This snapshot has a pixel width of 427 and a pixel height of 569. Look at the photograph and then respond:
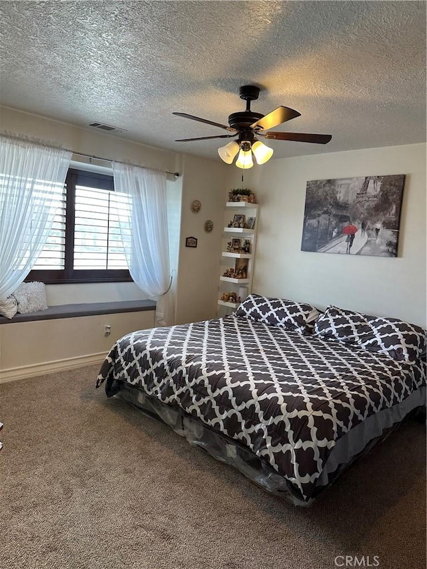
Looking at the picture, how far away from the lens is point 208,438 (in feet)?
8.73

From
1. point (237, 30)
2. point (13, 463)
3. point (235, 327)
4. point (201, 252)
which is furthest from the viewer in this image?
point (201, 252)

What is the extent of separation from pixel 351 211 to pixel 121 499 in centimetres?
327

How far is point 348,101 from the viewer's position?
8.80ft

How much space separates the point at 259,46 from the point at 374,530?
2.61 metres

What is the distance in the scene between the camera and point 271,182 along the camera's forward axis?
466 centimetres

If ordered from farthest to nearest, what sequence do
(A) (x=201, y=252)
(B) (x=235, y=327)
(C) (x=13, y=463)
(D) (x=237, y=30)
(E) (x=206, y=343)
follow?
(A) (x=201, y=252) → (B) (x=235, y=327) → (E) (x=206, y=343) → (C) (x=13, y=463) → (D) (x=237, y=30)

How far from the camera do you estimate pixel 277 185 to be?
15.1ft

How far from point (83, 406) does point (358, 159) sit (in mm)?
3499

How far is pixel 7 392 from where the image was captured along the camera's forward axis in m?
3.35

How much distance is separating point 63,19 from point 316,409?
2387 millimetres

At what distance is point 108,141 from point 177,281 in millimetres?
1731

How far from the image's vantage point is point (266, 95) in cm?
266

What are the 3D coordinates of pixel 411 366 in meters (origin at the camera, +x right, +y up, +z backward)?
(1.56, -0.65, -3.04)

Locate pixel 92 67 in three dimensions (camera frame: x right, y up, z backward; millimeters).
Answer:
(-734, 1319, -2344)

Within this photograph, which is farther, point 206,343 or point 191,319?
point 191,319

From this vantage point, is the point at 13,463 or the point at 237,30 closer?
the point at 237,30

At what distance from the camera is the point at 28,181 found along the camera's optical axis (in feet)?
11.3

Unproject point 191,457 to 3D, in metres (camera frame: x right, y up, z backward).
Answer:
(-0.15, -1.17, -2.62)

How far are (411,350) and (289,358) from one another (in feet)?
3.34

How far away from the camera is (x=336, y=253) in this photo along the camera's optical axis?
13.5 feet

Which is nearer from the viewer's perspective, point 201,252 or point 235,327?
point 235,327

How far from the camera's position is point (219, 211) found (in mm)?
5023
